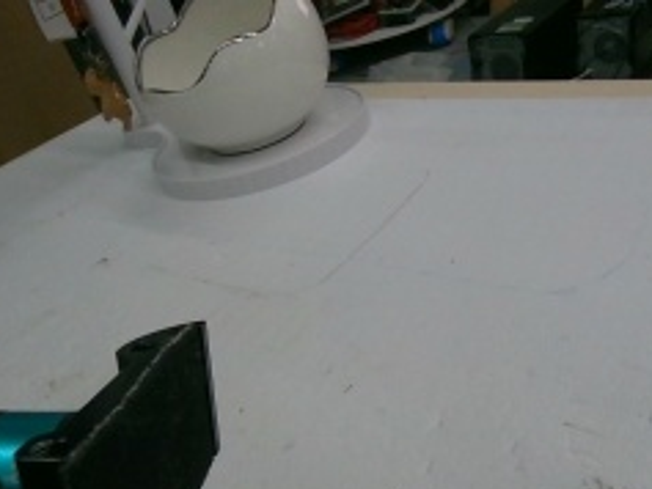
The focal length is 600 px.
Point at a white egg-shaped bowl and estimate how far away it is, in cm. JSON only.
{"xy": [232, 70], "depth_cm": 35.9}
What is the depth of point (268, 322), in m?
0.279
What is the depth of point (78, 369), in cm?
28.5
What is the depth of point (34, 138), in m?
1.729
